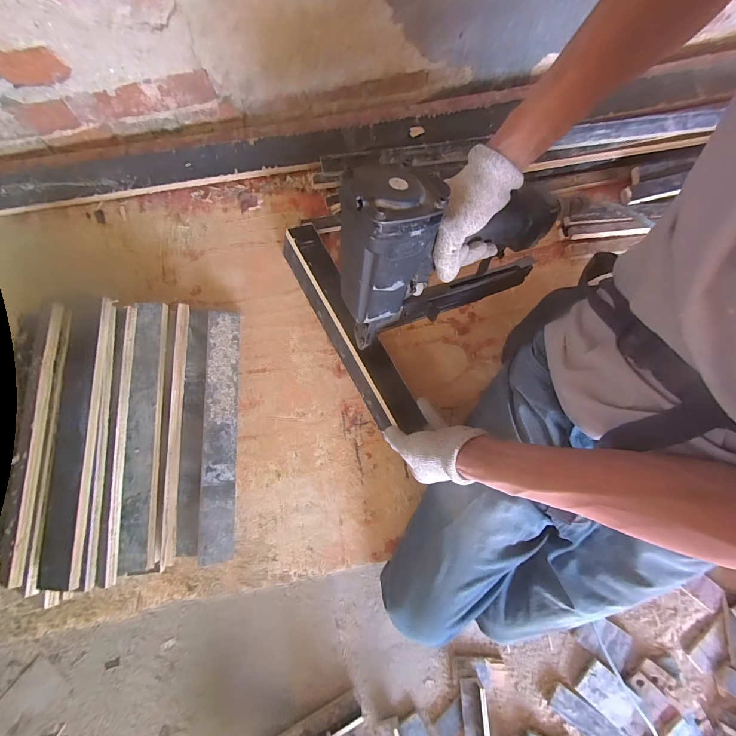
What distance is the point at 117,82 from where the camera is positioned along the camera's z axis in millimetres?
533

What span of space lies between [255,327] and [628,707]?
5.024 feet

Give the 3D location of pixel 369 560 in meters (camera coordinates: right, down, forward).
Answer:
(0.002, 0.296, 0.514)

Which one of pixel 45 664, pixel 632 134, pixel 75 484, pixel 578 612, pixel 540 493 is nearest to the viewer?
pixel 540 493

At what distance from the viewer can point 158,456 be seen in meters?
0.462

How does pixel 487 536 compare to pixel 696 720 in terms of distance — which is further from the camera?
pixel 696 720

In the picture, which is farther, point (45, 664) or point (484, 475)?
point (45, 664)

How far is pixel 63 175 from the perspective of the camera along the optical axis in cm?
57.4

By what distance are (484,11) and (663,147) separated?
1.324 feet

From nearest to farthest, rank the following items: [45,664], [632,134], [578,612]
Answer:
[578,612] < [632,134] < [45,664]

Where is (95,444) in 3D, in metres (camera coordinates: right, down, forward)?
(-0.361, 0.102, 0.443)

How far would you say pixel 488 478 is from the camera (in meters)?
0.357

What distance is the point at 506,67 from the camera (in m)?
0.669

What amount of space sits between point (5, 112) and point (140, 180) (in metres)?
0.209

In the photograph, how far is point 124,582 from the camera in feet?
1.599

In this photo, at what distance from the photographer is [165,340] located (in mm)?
492

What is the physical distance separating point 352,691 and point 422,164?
55.11 inches

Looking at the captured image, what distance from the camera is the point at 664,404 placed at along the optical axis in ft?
1.060

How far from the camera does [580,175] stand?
624mm

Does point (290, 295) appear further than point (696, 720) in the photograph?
No

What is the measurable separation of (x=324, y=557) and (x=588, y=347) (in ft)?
1.507

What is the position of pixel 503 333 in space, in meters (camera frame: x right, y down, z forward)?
(0.233, -0.059, 0.575)

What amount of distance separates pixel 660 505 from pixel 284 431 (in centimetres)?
45.4
